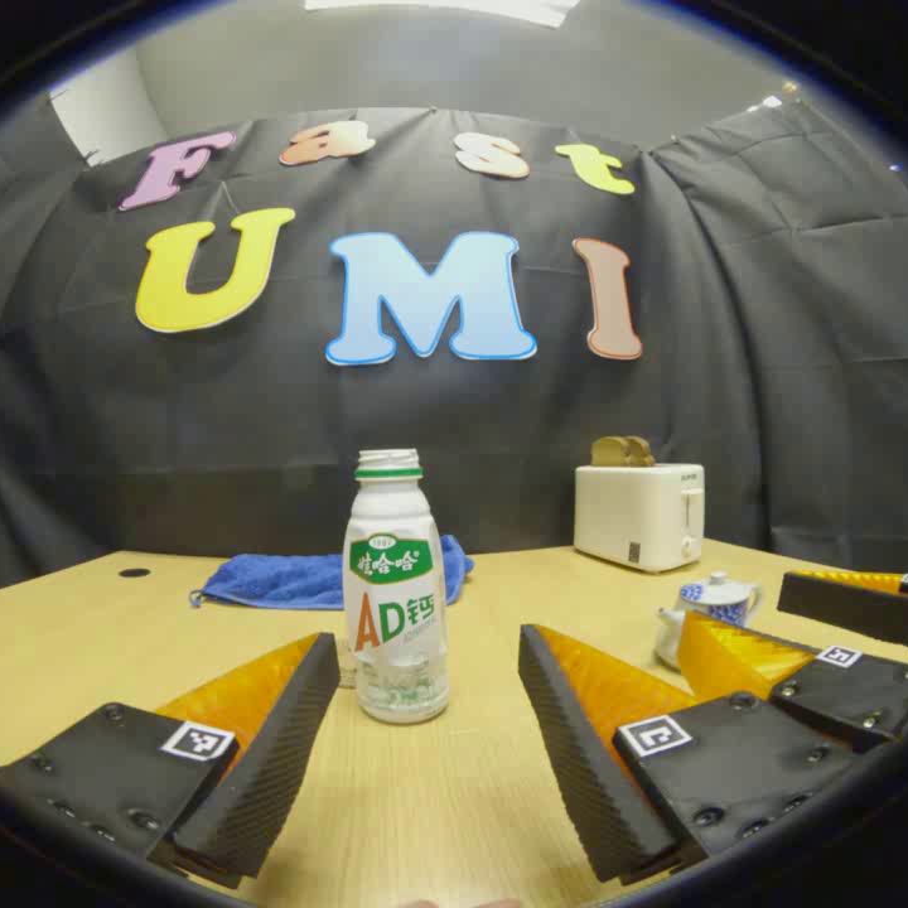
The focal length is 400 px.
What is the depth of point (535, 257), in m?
0.707
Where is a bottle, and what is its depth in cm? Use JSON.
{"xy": [394, 582], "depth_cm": 21.3}
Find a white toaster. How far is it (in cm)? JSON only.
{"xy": [640, 502], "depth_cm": 49.4}
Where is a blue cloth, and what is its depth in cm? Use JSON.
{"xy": [270, 582], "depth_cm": 47.4}
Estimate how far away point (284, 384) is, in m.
0.653
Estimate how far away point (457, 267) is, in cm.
68.6
